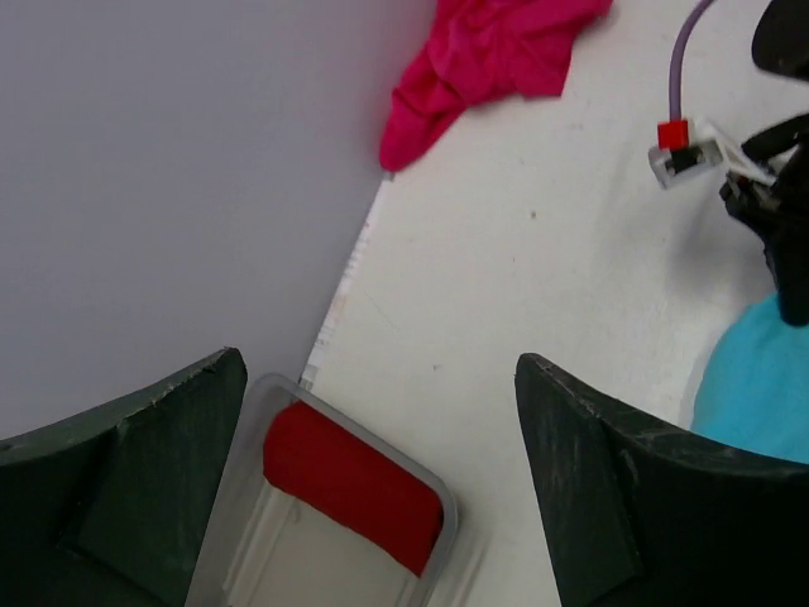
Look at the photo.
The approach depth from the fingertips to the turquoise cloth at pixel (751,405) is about 3.7 in.
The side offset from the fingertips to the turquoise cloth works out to 10.5 in right.
